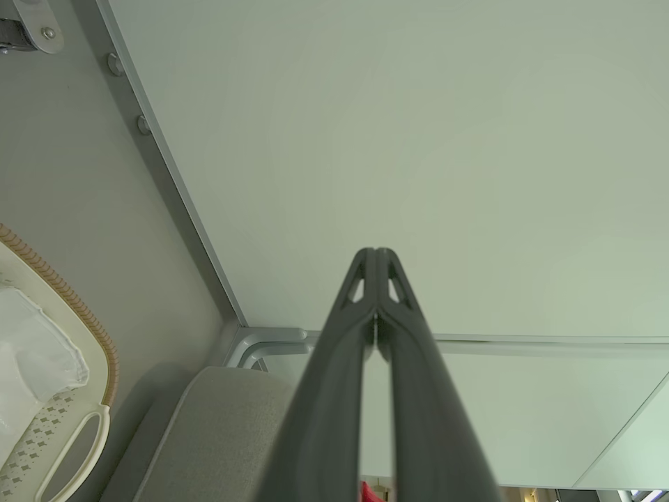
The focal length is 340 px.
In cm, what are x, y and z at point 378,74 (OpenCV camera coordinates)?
(6.5, -26.2, 49.1)

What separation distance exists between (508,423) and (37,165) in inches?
50.32

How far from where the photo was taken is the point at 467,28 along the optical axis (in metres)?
0.43

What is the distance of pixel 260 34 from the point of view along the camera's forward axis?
0.49m

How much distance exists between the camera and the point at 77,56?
539 mm

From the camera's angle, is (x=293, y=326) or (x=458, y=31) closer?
(x=458, y=31)

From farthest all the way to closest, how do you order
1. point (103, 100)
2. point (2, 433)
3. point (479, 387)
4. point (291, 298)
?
1. point (479, 387)
2. point (291, 298)
3. point (103, 100)
4. point (2, 433)

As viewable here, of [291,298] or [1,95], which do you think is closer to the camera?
[1,95]

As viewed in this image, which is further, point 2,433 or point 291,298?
point 291,298

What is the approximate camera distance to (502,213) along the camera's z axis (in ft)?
1.93

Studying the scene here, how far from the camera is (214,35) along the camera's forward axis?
49.9cm

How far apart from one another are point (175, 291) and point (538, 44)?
803mm

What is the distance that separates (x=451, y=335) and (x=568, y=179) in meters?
0.46

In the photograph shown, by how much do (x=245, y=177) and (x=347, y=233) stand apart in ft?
0.72

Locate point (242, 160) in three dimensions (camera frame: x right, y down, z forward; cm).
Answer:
(-16.4, -16.4, 62.1)

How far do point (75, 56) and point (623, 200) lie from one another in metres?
0.92

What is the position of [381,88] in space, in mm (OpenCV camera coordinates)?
(72, -247, 503)

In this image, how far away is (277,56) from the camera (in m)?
0.50

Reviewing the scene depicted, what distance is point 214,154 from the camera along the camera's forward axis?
2.044 feet

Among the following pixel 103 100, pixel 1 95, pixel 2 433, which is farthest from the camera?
pixel 103 100

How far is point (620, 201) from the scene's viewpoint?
523mm

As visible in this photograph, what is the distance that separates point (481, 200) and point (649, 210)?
28.5cm

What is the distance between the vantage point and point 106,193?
0.60 meters
